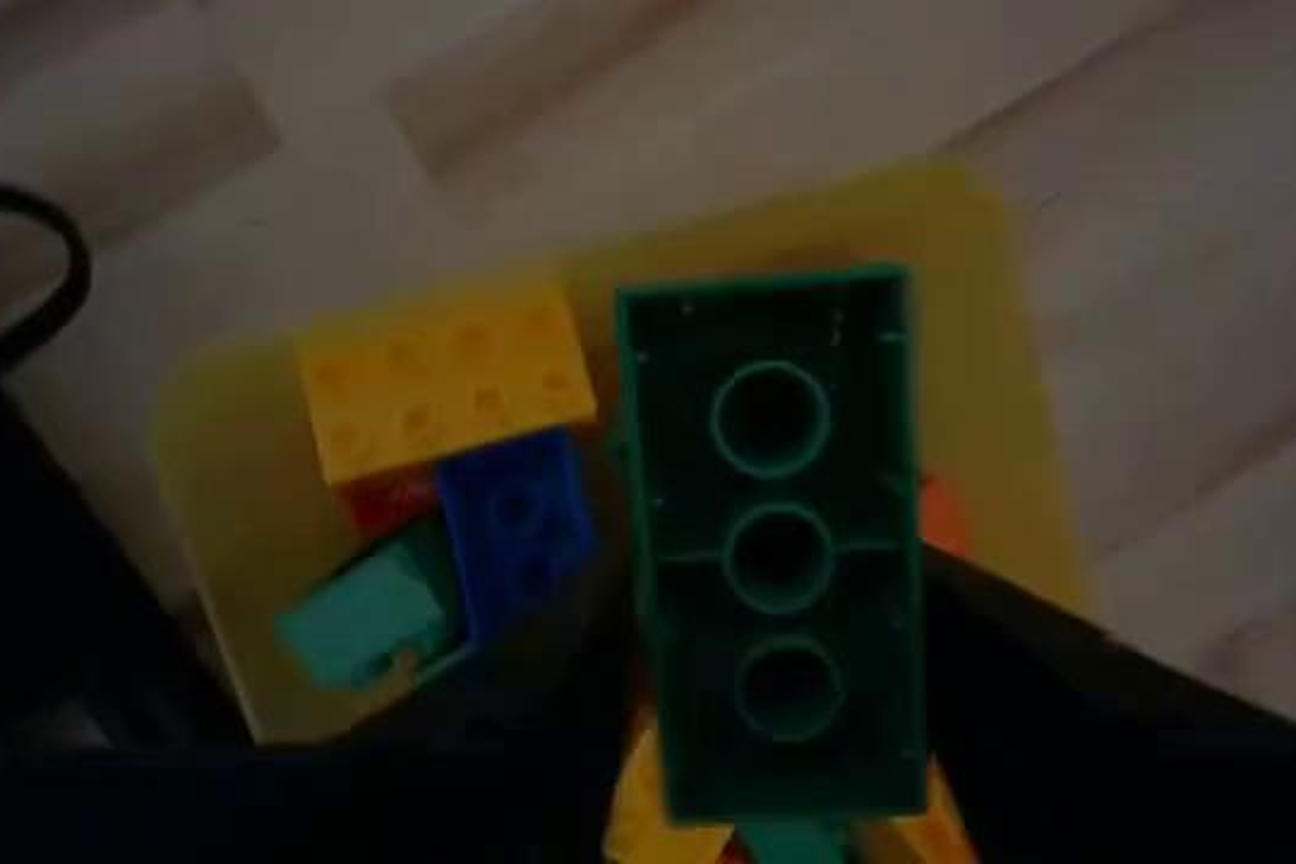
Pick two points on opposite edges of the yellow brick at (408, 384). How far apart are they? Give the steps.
Physical size: about 6.4 cm
Endpoints: (308, 412), (579, 338)
Apparent size = sqrt((579 - 308)^2 + (412 - 338)^2) = 281 px
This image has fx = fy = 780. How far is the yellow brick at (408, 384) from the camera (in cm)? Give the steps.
Distance from the camera = focal length * physical size / apparent size = 780 * 6.4 / 281 = 17.8 cm
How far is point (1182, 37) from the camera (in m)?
0.239
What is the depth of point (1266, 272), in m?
0.250
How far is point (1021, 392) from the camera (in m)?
0.245
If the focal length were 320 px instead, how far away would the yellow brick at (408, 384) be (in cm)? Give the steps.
Distance from the camera = focal length * physical size / apparent size = 320 * 6.4 / 281 = 7.3 cm
